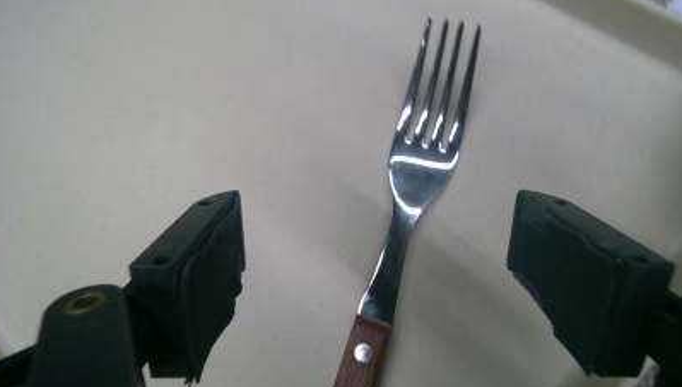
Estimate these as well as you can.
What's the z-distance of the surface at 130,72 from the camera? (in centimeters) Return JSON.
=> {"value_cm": 18.3}
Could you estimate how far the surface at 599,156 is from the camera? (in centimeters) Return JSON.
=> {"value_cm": 13.1}
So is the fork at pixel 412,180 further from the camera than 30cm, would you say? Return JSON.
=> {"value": false}
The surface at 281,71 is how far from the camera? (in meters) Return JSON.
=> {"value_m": 0.164}
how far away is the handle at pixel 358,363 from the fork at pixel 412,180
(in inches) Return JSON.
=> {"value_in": 2.8}
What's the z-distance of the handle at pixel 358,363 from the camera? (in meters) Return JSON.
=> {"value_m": 0.137}
